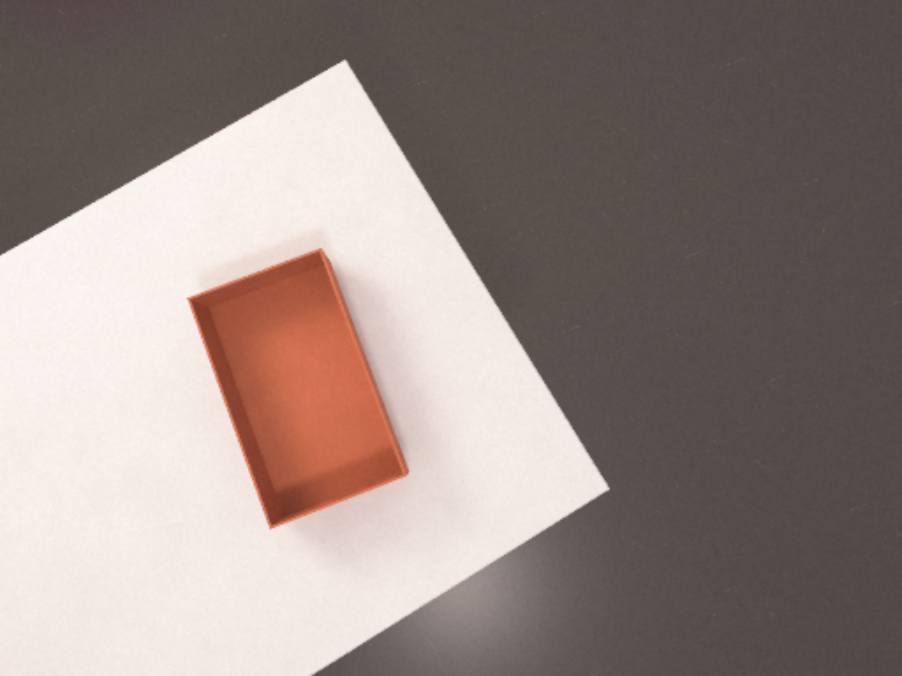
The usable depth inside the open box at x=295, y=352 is 6.3 centimetres.
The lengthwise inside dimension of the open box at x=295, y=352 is 24.2 centimetres.
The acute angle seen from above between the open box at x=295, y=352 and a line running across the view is 69 deg.
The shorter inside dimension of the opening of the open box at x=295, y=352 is 13.9 centimetres.
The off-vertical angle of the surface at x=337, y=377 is 90 deg.
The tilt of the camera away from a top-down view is 6 deg.
